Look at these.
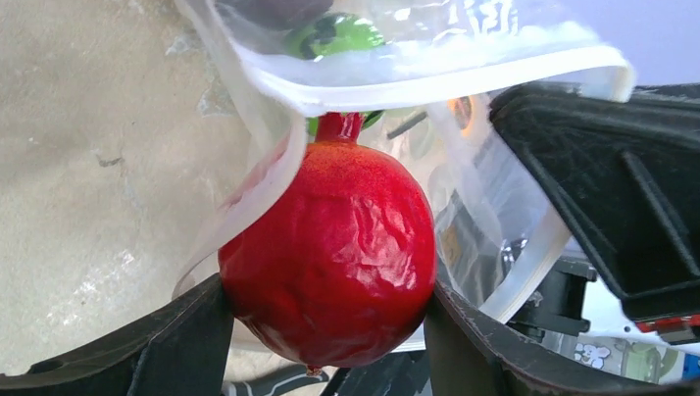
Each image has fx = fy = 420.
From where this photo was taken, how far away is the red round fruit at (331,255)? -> about 109 mm
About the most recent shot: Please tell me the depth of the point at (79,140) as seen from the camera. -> about 218 mm
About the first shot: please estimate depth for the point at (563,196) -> about 133 mm
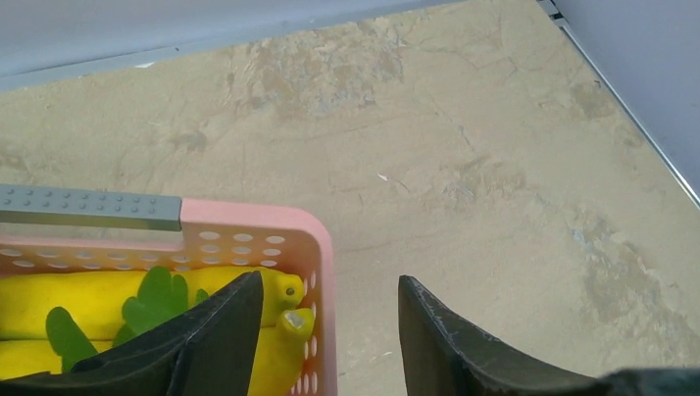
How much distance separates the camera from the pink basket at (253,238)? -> about 195 mm
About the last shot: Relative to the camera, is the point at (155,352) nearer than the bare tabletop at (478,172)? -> yes
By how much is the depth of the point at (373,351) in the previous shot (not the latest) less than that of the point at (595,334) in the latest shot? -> 189 mm
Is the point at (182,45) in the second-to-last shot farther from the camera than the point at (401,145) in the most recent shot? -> no
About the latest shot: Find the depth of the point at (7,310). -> about 185 mm
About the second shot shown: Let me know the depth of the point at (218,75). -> about 313 mm
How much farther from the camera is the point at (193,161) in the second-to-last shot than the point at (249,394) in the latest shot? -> 85 mm
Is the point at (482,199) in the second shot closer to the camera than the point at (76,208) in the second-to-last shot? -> no
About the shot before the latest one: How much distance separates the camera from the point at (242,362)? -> about 299 mm
